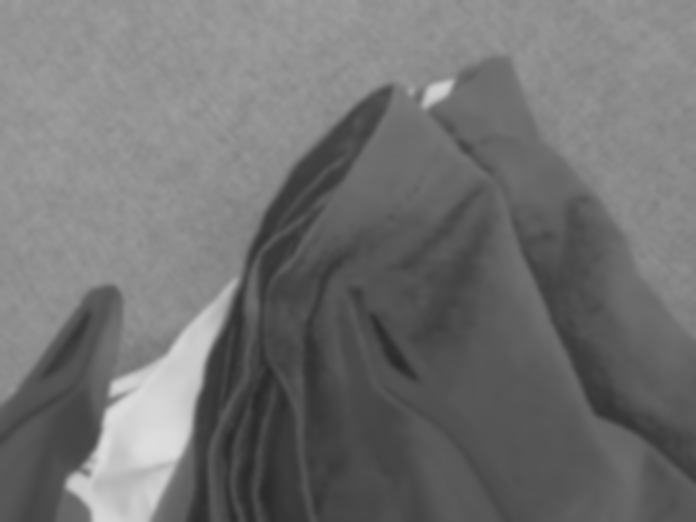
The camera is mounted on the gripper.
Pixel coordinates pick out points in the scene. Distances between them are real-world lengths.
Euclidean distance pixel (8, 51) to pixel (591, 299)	0.21 metres
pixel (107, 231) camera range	0.18 metres
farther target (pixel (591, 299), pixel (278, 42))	Pixel (278, 42)
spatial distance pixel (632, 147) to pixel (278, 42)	0.11 metres
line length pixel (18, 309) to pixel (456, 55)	0.17 metres
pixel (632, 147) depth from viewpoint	0.18 metres
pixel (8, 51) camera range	0.19 metres
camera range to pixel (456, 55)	0.18 metres
